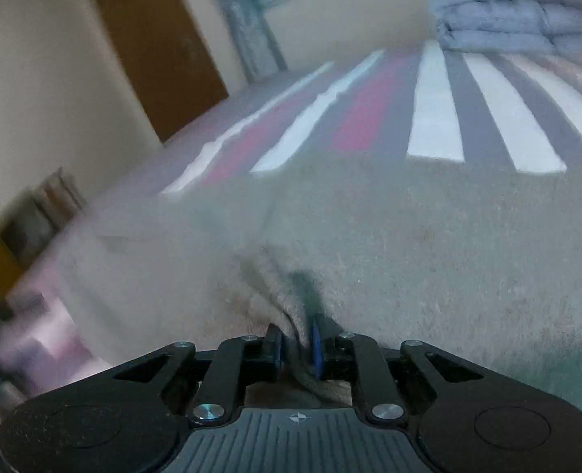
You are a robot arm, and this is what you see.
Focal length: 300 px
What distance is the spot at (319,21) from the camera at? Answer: 1.39 m
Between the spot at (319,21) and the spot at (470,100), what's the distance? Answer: 1.52 m
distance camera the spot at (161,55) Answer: 1.76 m
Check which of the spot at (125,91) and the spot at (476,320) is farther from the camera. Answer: the spot at (125,91)
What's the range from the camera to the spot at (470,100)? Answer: 0.28 m
